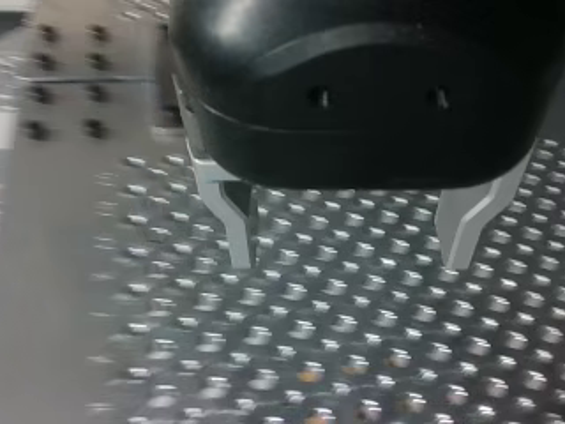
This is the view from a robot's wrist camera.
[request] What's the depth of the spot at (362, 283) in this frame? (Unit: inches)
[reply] Estimated at 10.2 inches.
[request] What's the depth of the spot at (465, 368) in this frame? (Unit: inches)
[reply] Estimated at 9.3 inches.
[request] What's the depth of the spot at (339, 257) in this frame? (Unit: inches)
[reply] Estimated at 10.5 inches.
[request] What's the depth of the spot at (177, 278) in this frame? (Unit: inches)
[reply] Estimated at 9.8 inches.
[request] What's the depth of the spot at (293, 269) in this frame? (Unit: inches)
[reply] Estimated at 10.2 inches.
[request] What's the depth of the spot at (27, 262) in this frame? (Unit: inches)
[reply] Estimated at 9.6 inches.
